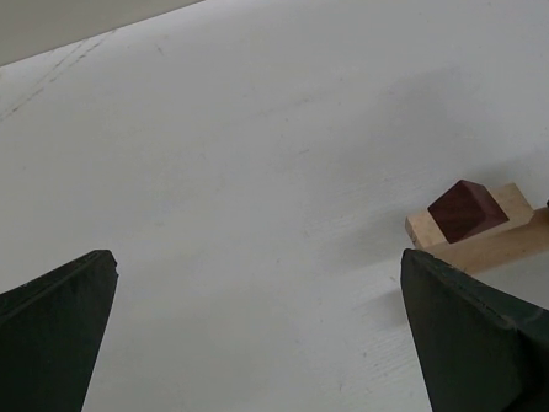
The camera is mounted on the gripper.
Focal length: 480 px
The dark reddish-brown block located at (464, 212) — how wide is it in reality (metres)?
~0.037 metres
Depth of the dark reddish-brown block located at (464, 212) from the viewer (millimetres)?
~291 millimetres
